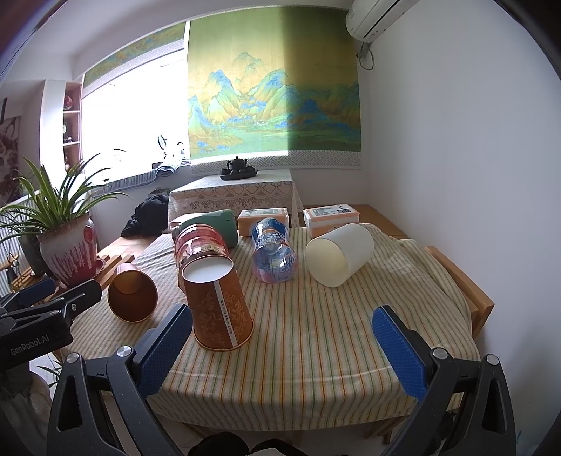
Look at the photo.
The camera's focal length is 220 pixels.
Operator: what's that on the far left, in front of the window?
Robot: it's a potted plant with long, spiky green leaves.
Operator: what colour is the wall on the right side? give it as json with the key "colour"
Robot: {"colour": "white"}
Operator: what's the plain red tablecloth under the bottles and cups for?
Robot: the tablecloth isn't plain red, it's a beige one with stripes.
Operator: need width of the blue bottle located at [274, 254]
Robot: around 5.5 cm
